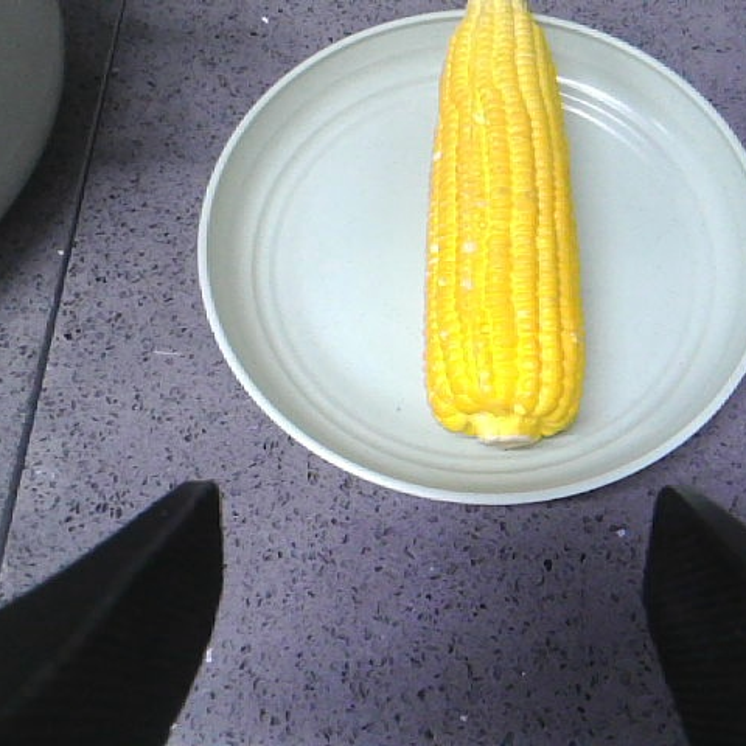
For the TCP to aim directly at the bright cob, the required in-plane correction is 19 mm right and 8 mm up.
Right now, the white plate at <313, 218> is 190 mm from the gripper tips.
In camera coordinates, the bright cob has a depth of 230 mm.
